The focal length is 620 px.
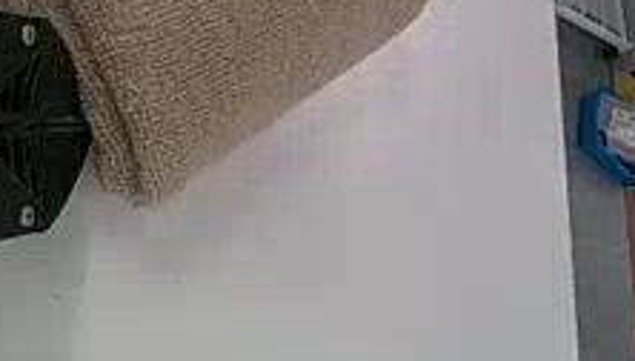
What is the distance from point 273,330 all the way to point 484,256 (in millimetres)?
133

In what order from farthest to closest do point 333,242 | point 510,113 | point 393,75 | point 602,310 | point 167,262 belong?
1. point 602,310
2. point 510,113
3. point 393,75
4. point 333,242
5. point 167,262

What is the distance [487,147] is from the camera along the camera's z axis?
1.135 feet

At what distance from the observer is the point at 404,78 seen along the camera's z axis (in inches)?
12.54

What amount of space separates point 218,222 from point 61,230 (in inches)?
2.32

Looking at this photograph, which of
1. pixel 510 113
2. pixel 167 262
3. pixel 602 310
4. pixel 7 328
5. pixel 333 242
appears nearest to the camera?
pixel 7 328

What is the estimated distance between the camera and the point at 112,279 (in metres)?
0.213

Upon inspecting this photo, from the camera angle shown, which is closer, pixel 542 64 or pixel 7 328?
pixel 7 328

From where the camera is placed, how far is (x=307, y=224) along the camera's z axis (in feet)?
0.871

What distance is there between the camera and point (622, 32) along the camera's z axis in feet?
6.707

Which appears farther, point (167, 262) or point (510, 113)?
point (510, 113)

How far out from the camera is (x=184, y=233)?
0.231 meters

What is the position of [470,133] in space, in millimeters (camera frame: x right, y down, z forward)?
(83, -26, 340)

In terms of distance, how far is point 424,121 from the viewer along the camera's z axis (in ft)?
1.054

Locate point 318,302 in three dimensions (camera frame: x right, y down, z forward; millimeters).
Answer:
(0, 49, 262)

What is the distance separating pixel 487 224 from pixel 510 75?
0.098 meters

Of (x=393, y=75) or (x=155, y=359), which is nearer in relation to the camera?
(x=155, y=359)

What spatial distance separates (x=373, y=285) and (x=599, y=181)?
6.121 feet

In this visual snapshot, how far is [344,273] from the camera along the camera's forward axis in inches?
10.71

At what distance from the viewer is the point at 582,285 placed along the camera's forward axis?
1788 millimetres

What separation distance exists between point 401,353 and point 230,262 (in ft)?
0.309

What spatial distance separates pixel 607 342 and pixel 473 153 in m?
1.705

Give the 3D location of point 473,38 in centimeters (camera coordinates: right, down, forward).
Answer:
(9.1, -8.3, 35.9)
